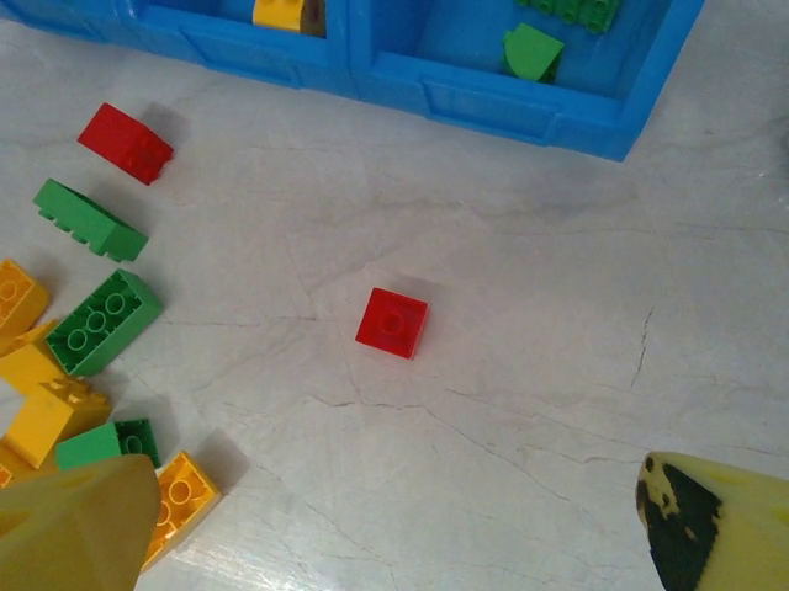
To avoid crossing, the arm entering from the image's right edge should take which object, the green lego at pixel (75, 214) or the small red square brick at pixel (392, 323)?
the small red square brick
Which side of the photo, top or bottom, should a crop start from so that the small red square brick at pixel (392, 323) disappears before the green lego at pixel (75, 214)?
bottom
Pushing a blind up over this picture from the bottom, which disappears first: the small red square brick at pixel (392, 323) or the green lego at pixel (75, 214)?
the small red square brick
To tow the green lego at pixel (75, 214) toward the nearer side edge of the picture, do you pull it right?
no
